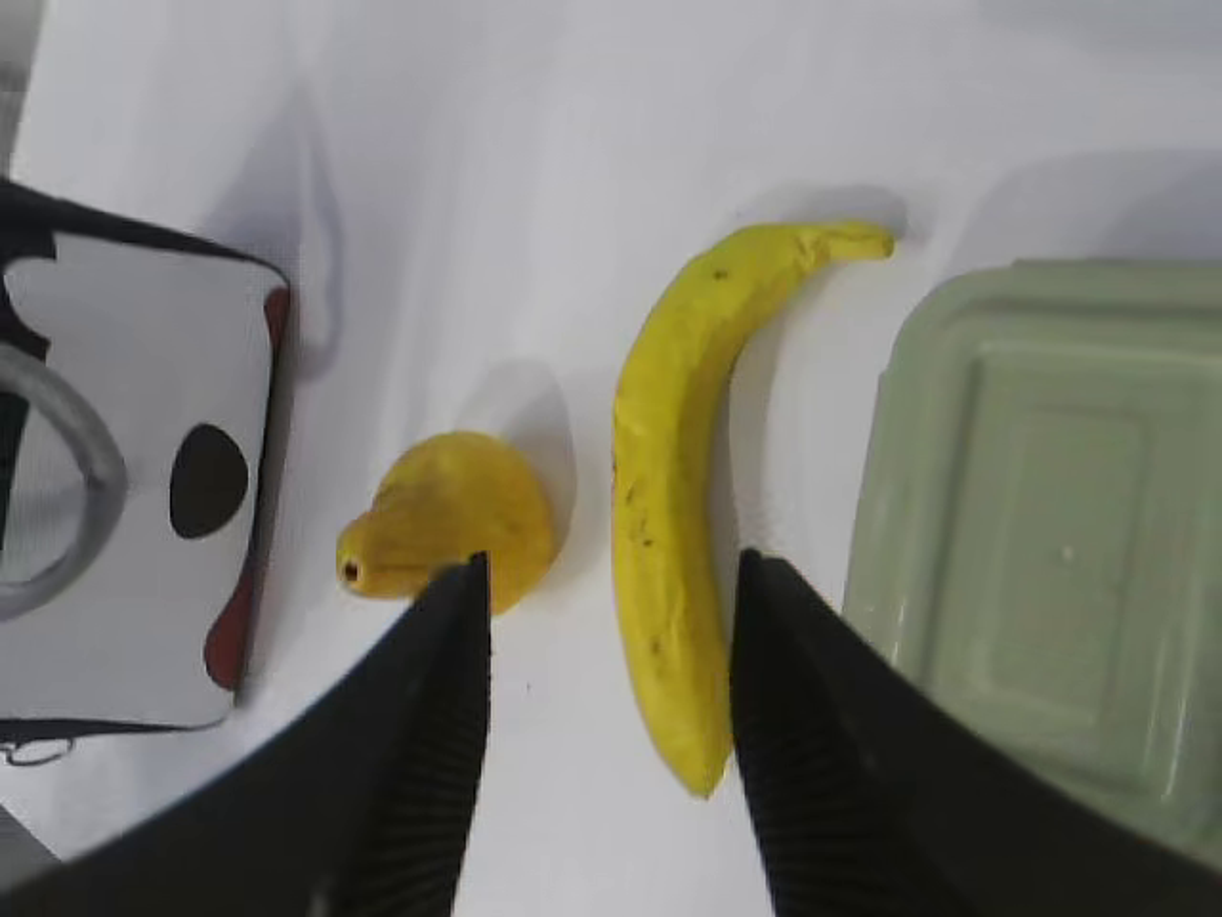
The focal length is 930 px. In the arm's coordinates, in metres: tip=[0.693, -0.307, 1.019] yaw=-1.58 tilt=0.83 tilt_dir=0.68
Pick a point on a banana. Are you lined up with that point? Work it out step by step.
Banana: pixel (684, 507)
Spot straight below the gripper: (920, 604)
Error right in the image ≈ -0.086 m
Error up in the image ≈ 0.032 m
Image right, in the arm's axes = (cos(yaw), sin(yaw)) = (cos(-1.58), sin(-1.58)) = (-0.009, -1.000)
Image up, in the arm's axes = (-sin(yaw), cos(yaw)) = (1.000, -0.009)
Move = error right × image right + error up × image up = -0.086 × (-0.009, -1.000) + 0.032 × (1.000, -0.009) = (0.033, 0.086) m
Goal = tip + move = (0.693, -0.307) + (0.033, 0.086) = (0.726, -0.221) m
Length of the move = √(0.033² + 0.086²) = 0.092 m
Lined up (within 0.02 m)? 0.092 ≥ 0.02, so no
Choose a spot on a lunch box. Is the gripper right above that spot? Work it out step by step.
Lunch box: pixel (1041, 623)
Spot straight below the gripper: (920, 604)
Error right in the image ≈ 0.029 m
Error up in the image ≈ -0.005 m
Image right, in the arm's axes = (cos(yaw), sin(yaw)) = (cos(-1.58), sin(-1.58)) = (-0.009, -1.000)
Image up, in the arm's axes = (-sin(yaw), cos(yaw)) = (1.000, -0.009)
Move = error right × image right + error up × image up = 0.029 × (-0.009, -1.000) + (-0.005) × (1.000, -0.009) = (-0.005, -0.029) m
Goal = tip + move = (0.693, -0.307) + (-0.005, -0.029) = (0.688, -0.336) m
Length of the move = √((-0.005)² + (-0.029)²) = 0.029 m
Lined up (within 0.02 m)? 0.029 ≥ 0.02, so no
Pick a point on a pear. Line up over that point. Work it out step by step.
Pear: pixel (451, 522)
Spot straight below the gripper: (920, 604)
Error right in the image ≈ -0.169 m
Error up in the image ≈ 0.029 m
Image right, in the arm's axes = (cos(yaw), sin(yaw)) = (cos(-1.58), sin(-1.58)) = (-0.009, -1.000)
Image up, in the arm's axes = (-sin(yaw), cos(yaw)) = (1.000, -0.009)
Move = error right × image right + error up × image up = -0.169 × (-0.009, -1.000) + 0.029 × (1.000, -0.009) = (0.031, 0.169) m
Goal = tip + move = (0.693, -0.307) + (0.031, 0.169) = (0.724, -0.138) m
Length of the move = √(0.031² + 0.169²) = 0.172 m
Already lined up (within 0.02 m)? 0.172 ≥ 0.02, so no
